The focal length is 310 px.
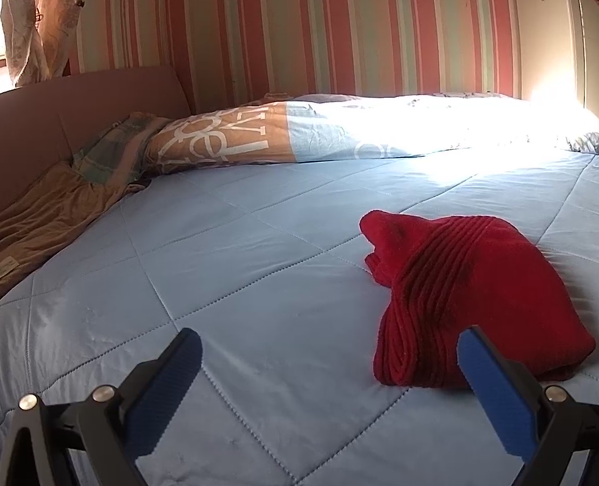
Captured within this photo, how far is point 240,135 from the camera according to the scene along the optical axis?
0.967 m

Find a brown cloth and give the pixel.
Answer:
(17, 238)

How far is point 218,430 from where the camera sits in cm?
23.6

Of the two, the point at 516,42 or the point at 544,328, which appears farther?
the point at 516,42

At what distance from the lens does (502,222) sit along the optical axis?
1.126 ft

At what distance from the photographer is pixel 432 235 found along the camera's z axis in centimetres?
32.0

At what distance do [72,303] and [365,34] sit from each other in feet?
6.152

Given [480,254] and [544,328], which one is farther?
[480,254]

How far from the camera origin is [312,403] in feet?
0.825

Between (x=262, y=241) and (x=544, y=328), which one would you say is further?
(x=262, y=241)

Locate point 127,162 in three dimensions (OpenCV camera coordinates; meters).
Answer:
(-0.677, -0.305, 1.061)

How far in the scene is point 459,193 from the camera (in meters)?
0.620

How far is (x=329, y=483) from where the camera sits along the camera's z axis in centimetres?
18.5

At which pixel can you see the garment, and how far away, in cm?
(469,304), 25.9 cm

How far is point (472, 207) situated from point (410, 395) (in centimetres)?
44.3

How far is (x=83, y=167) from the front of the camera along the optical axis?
0.986 m

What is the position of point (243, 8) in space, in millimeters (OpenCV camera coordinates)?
(-385, -1436, 1515)

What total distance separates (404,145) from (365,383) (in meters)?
0.805

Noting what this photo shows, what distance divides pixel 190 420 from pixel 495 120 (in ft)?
3.738
